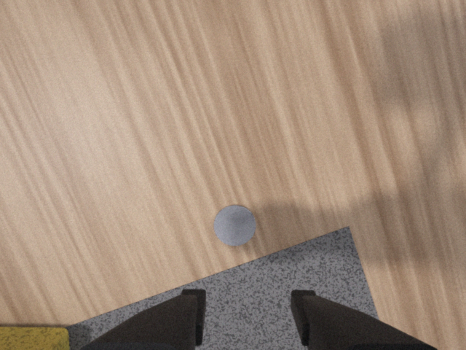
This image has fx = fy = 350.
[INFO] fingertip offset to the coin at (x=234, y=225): Left 4 millimeters; up 11 millimeters; forward 61 millimeters.
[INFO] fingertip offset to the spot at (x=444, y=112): Right 114 millimeters; up 77 millimeters; forward 64 millimeters.
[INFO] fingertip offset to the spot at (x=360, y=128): Right 67 millimeters; up 68 millimeters; forward 64 millimeters.
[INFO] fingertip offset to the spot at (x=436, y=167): Right 113 millimeters; up 45 millimeters; forward 64 millimeters.
